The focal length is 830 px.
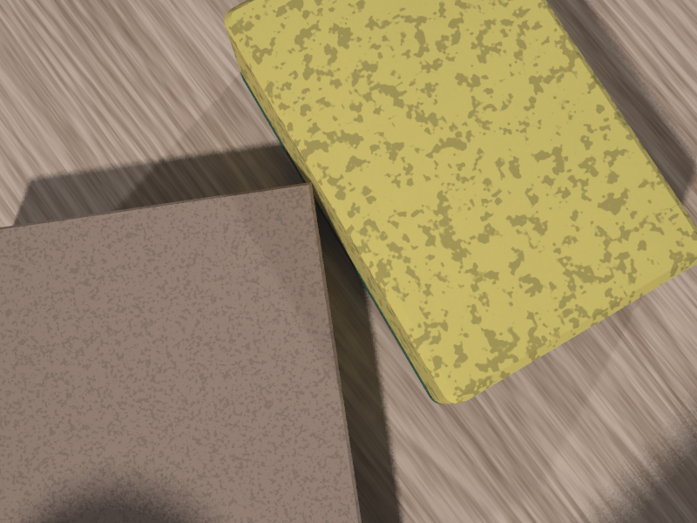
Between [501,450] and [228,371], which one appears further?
[501,450]

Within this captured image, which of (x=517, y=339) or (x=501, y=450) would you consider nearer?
(x=517, y=339)

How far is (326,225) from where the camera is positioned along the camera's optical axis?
0.231 metres

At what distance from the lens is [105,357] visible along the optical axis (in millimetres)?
200

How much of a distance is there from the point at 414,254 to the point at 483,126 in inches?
1.39

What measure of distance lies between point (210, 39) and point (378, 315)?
9.4cm

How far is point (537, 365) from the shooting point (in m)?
0.224

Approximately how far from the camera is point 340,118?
0.650 ft

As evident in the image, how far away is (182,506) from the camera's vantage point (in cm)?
19.4

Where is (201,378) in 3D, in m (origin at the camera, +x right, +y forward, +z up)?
(-0.035, 0.199, -0.028)

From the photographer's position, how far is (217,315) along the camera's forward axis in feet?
0.663

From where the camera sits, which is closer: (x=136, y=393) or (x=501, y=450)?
(x=136, y=393)

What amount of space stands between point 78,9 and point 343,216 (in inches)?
4.36

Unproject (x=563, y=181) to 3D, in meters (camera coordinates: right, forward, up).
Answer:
(0.051, 0.195, 0.019)

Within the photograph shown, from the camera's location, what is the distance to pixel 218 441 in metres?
0.197

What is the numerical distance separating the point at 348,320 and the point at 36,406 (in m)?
0.082

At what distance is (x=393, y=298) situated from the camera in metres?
0.191

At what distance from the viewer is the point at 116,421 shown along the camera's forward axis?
0.198m

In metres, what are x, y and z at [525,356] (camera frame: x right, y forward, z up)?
(0.040, 0.188, -0.021)

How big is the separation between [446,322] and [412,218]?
2.6 cm

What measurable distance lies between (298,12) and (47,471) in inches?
4.93
